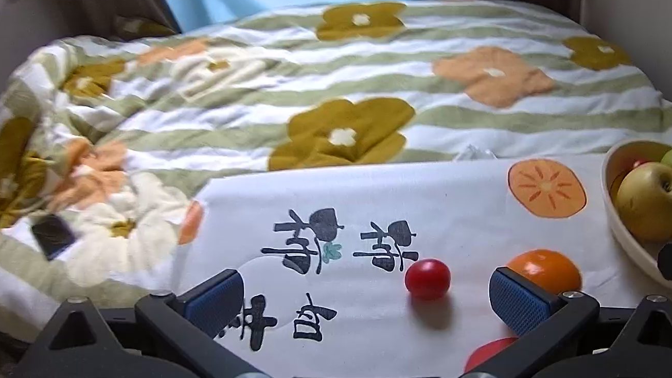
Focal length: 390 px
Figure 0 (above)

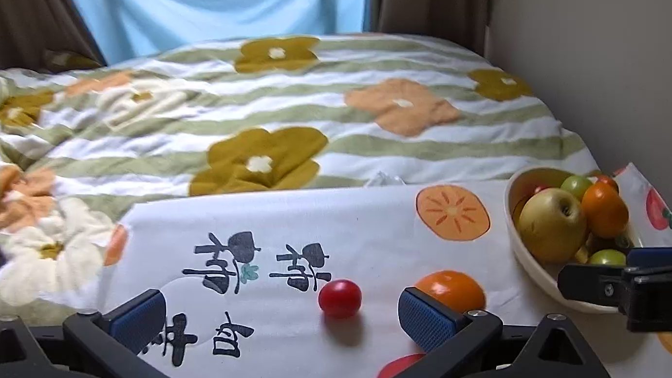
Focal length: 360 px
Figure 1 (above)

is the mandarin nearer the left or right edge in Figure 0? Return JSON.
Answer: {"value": "right"}
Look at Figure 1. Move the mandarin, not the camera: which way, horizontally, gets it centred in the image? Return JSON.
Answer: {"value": "left"}
